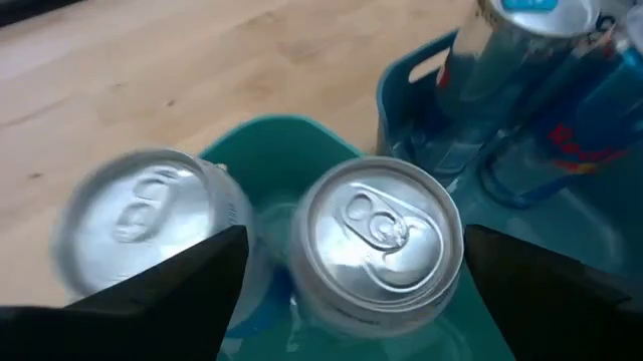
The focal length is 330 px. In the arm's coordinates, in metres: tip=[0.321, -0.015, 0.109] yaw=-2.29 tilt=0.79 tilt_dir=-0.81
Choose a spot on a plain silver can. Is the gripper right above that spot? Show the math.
Plain silver can: at (377, 246)
Spot straight below the gripper: (354, 239)
Gap right in the picture ~ 0.007 m
Gap up in the picture ~ -0.003 m
Picture right, in the arm's axes = (cos(yaw), sin(yaw)) = (cos(-2.29), sin(-2.29)) = (-0.659, -0.752)
Picture up, in the arm's axes = (-sin(yaw), cos(yaw)) = (0.752, -0.659)
Move = gap right * picture right + gap up * picture up = 0.007 * (-0.659, -0.752) + (-0.003) * (0.752, -0.659) = (-0.007, -0.003) m
Target = tip + move = (0.321, -0.015) + (-0.007, -0.003) = (0.314, -0.018) m
Distance to move = sqrt((-0.007)**2 + (-0.003)**2) = 0.008 m
Lined up (within 0.02 m)? 0.008 < 0.02, so yes
